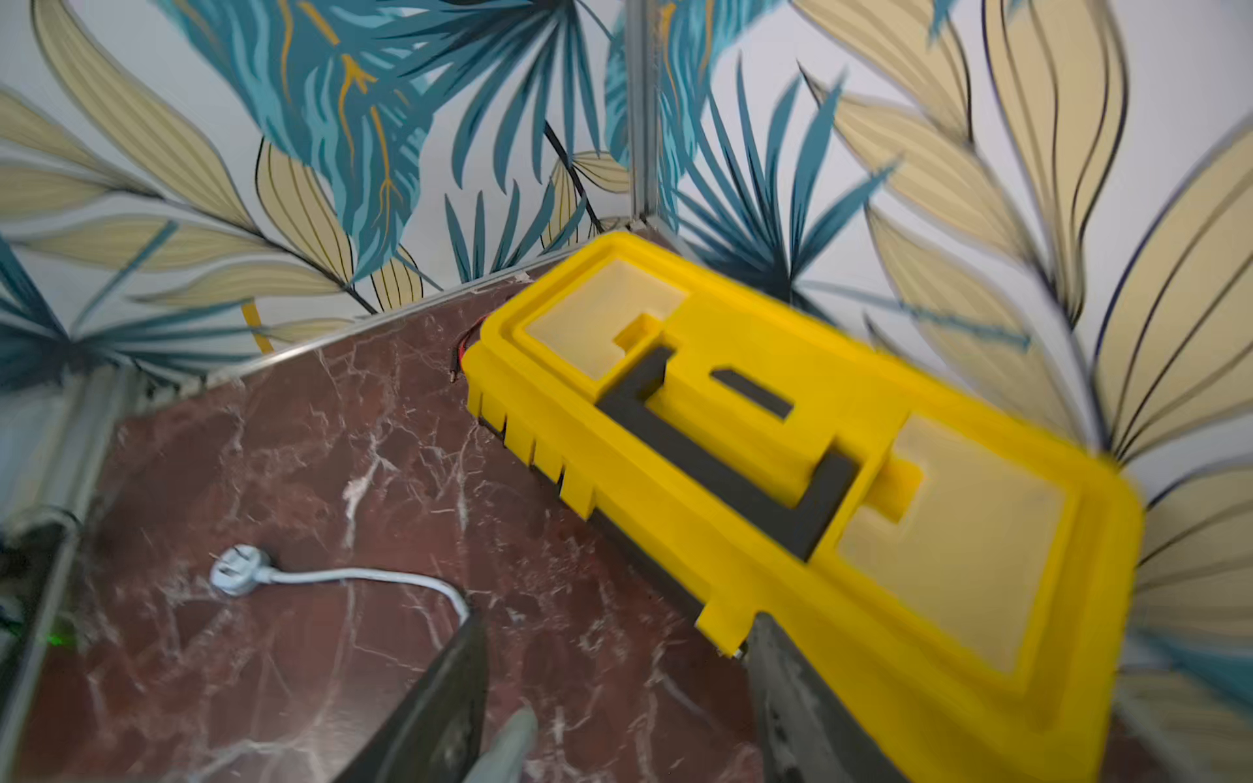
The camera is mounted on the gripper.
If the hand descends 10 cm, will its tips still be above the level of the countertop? yes
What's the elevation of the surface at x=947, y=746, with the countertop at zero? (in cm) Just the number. 17.2
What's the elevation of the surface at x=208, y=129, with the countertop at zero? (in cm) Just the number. 21.5
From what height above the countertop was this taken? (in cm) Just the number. 38.2
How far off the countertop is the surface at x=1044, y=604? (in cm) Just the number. 17.8
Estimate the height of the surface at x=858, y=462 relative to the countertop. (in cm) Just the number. 17.5
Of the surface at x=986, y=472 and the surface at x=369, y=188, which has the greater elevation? surface at x=986, y=472
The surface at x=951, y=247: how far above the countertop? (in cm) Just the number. 17.9
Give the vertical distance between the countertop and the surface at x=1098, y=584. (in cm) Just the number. 18.2
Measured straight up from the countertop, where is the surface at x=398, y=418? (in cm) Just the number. 0.0
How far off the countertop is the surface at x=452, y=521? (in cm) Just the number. 0.0
